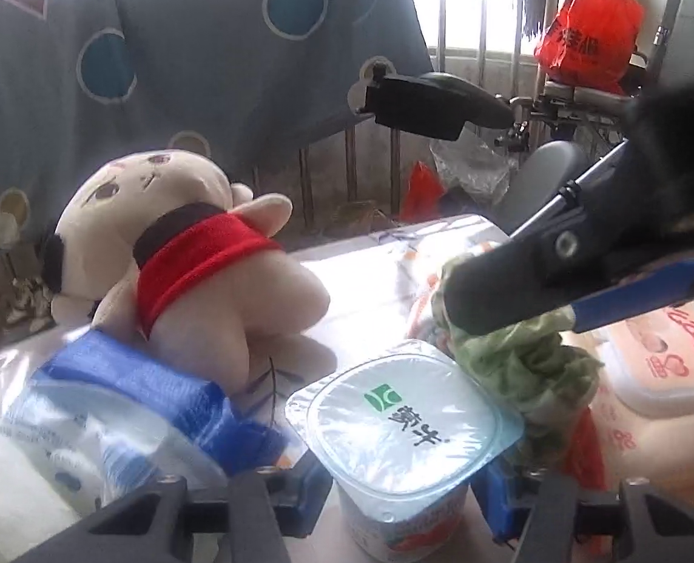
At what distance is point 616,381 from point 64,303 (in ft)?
1.16

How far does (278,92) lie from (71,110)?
0.62m

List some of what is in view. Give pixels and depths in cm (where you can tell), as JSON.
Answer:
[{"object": "yogurt cup", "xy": [407, 448]}, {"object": "scrunchie", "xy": [525, 362], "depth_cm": 13.1}]

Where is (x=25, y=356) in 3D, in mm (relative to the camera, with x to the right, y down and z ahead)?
(-273, 49, 308)

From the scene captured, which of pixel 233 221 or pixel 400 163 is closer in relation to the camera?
pixel 233 221

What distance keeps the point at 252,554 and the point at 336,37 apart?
1.42 meters

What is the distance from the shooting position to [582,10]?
2.941 feet

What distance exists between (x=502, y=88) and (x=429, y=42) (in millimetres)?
343

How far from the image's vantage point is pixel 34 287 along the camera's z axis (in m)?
1.19

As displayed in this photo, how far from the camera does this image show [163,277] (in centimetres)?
25.2

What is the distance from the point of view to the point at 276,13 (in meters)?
1.16

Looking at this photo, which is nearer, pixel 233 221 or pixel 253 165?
pixel 233 221

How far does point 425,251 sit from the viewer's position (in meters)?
0.38

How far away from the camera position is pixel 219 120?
4.097ft

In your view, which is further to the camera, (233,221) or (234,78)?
(234,78)

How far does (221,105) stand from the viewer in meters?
1.23

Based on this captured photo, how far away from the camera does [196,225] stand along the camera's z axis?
26.2cm

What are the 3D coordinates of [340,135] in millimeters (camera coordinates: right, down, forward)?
(-32, -489, 1459)
